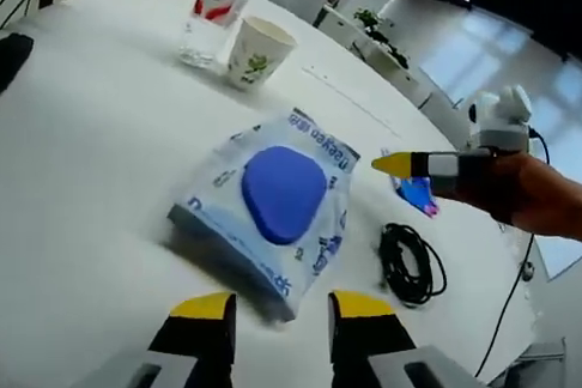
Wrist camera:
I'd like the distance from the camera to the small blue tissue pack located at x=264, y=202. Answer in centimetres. Approx. 19.0 centimetres
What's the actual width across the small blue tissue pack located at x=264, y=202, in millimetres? Approx. 130 millimetres
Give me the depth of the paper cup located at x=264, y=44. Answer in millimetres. Approx. 243 millimetres
